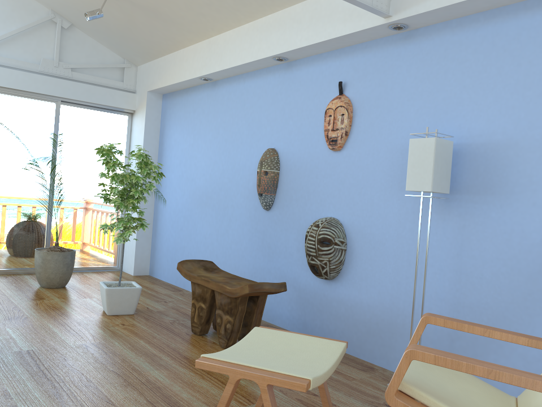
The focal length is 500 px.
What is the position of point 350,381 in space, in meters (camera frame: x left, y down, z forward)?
(-0.47, 1.05, 2.97)

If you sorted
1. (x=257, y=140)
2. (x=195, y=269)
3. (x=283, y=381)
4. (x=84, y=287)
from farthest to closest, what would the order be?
(x=84, y=287), (x=257, y=140), (x=195, y=269), (x=283, y=381)

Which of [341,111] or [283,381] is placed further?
[341,111]

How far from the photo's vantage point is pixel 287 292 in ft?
13.3

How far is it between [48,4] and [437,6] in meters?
4.43

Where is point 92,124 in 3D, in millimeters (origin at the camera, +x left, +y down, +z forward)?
(2134, -949, 6020)

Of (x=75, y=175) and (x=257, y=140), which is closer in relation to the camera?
(x=257, y=140)

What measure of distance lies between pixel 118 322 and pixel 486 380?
2.61 meters

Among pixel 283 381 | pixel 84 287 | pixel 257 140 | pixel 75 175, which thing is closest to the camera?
pixel 283 381

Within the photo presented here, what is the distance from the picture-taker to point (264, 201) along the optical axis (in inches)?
168

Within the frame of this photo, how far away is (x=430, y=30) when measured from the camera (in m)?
3.12

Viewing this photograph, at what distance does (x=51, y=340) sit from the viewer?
332cm

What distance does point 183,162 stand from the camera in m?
5.58

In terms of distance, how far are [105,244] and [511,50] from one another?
16.4ft

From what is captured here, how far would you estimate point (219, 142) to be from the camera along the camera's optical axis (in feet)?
16.4

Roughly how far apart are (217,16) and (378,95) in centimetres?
184

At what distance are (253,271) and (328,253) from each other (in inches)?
42.7

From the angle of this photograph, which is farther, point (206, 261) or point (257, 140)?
point (257, 140)

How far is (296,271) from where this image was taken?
13.1 ft

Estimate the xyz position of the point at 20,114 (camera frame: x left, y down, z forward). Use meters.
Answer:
(2.73, -0.97, 5.49)

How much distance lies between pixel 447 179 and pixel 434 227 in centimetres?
34

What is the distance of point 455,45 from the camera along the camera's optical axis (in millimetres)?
2977

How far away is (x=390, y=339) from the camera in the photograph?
3237mm
